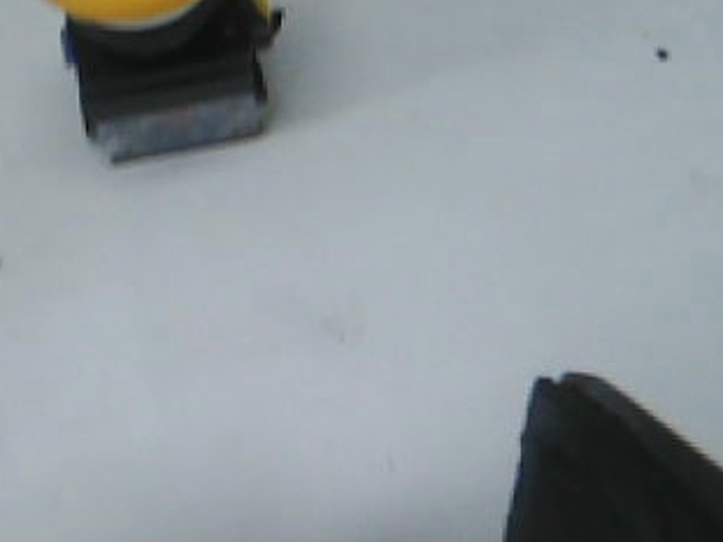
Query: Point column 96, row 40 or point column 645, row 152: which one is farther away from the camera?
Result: point column 645, row 152
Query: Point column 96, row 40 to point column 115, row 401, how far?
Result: 70 millimeters
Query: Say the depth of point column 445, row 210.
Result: 230 millimeters
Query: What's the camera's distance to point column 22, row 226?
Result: 225 millimeters
